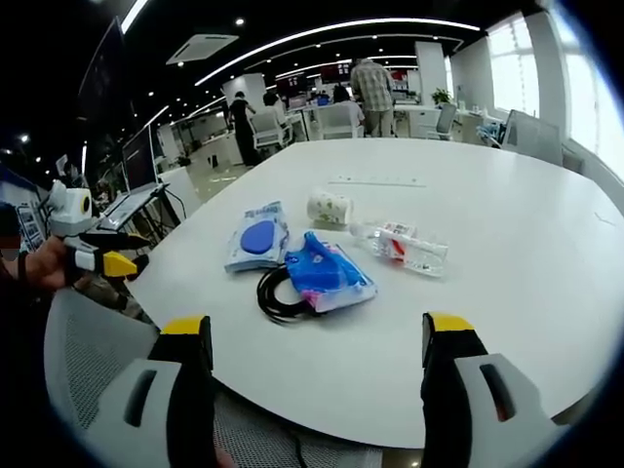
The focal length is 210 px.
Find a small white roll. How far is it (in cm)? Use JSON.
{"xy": [330, 209], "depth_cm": 40.2}
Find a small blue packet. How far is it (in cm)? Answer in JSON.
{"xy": [258, 241], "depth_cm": 40.8}
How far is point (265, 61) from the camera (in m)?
4.205
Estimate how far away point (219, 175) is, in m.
3.865
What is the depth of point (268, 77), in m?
4.967
